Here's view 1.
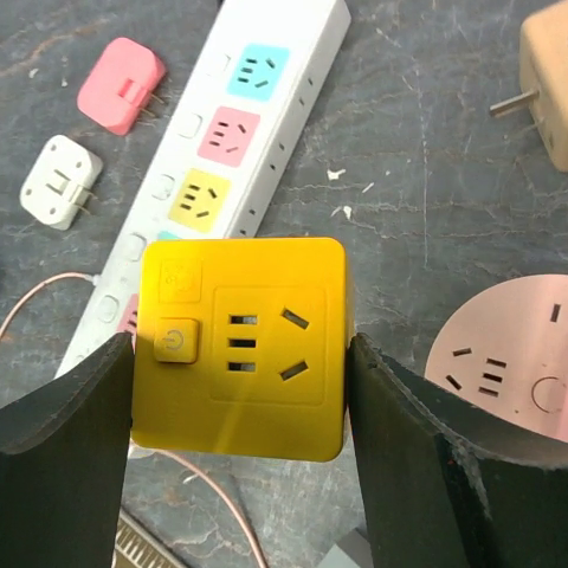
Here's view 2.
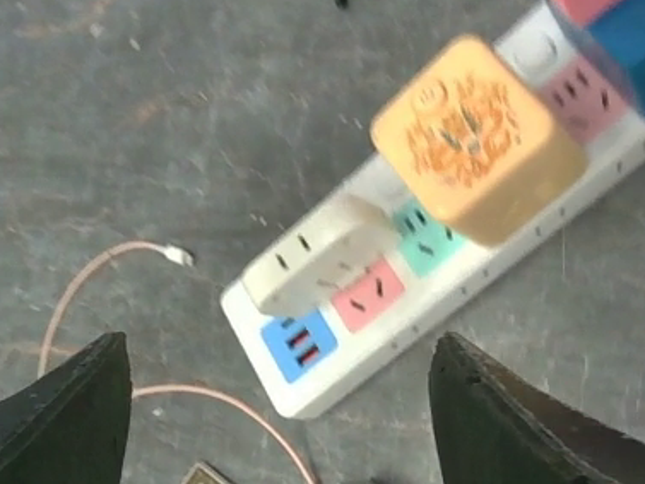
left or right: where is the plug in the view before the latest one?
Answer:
left
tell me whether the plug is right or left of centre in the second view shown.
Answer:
right
